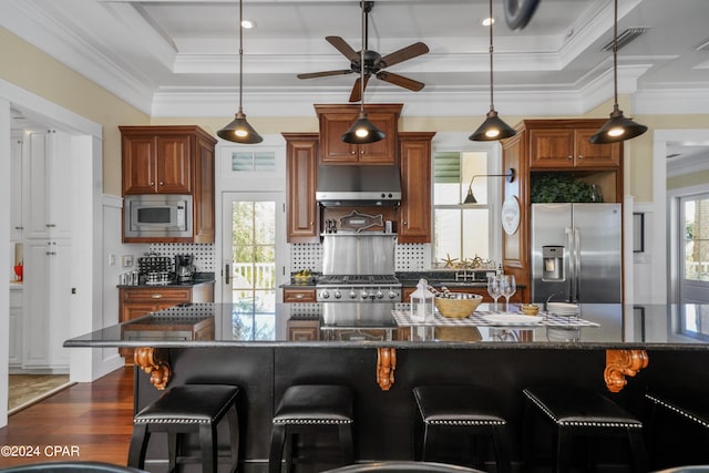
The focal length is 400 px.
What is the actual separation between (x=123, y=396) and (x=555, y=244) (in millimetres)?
4259

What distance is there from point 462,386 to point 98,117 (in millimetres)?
4101

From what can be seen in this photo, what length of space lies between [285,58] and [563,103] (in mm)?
3294

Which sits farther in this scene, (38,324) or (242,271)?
(242,271)

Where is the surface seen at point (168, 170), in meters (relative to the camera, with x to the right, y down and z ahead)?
(-2.03, -0.73, 4.35)

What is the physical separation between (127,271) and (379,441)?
11.6 ft

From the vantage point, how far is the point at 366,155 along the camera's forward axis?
14.7ft

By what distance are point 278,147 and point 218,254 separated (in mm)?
1505

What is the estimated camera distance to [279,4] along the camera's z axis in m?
3.52

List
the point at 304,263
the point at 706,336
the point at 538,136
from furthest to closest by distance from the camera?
1. the point at 304,263
2. the point at 538,136
3. the point at 706,336

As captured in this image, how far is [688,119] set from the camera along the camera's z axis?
4.71m

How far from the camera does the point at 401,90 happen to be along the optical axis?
4.68 metres

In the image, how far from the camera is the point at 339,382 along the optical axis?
6.82ft

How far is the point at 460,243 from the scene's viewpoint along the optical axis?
4.95 metres

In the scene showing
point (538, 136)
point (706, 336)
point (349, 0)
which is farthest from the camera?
point (538, 136)

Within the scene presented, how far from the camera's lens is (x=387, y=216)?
479 centimetres

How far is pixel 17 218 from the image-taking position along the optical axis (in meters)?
3.96

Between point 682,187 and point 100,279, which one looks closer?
point 100,279

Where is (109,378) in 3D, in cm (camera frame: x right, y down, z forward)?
(-239, 138, 388)

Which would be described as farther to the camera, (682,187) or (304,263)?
(682,187)

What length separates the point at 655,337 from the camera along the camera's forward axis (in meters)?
1.70

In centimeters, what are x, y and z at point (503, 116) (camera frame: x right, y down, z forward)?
(181, -146, 485)

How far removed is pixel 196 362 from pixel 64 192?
9.81 ft
